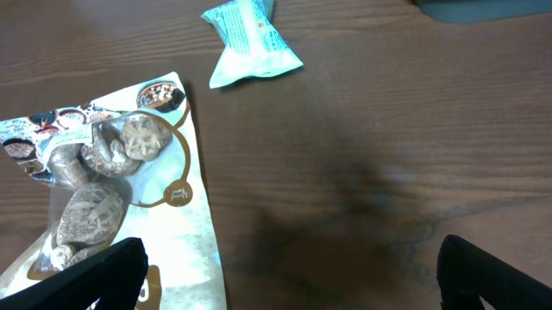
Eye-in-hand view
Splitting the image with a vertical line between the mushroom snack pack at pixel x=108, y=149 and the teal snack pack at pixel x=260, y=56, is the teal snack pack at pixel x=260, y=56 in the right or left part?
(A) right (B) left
(A) right

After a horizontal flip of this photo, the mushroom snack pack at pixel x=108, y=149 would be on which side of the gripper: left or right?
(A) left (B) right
(B) right

